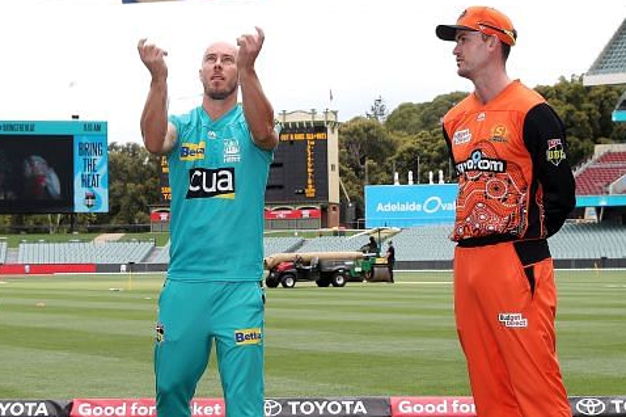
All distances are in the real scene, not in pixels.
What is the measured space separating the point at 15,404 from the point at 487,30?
572cm

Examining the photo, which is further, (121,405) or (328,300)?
(328,300)

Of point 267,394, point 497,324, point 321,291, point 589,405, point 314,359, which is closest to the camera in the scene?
point 497,324

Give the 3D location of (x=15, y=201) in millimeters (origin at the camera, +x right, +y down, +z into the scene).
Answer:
(-16070, -396, 66194)

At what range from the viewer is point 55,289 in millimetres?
45662

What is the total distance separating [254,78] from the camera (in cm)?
615

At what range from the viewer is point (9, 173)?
66.3m

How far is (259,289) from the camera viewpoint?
6.45 meters

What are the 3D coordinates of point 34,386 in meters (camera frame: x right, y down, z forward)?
(-2.99, 1.91, 13.16)

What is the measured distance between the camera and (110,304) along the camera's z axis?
1280 inches

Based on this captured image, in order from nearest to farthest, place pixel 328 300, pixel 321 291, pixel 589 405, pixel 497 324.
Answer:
1. pixel 497 324
2. pixel 589 405
3. pixel 328 300
4. pixel 321 291

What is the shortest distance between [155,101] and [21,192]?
62.0m

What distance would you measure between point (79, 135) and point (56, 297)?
3008cm

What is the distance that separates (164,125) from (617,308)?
23699 mm

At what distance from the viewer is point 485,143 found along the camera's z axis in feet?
19.4

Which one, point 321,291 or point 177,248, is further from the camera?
point 321,291

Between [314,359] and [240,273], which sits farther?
[314,359]

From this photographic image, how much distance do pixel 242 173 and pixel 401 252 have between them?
71.0 m

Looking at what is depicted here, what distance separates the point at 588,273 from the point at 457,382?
48.5 meters

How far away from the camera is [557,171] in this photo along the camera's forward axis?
5.80 meters

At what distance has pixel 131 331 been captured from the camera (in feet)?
73.1

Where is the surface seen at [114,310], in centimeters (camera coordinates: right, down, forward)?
(-480, 246, 2978)

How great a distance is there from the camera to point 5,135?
66.0 metres
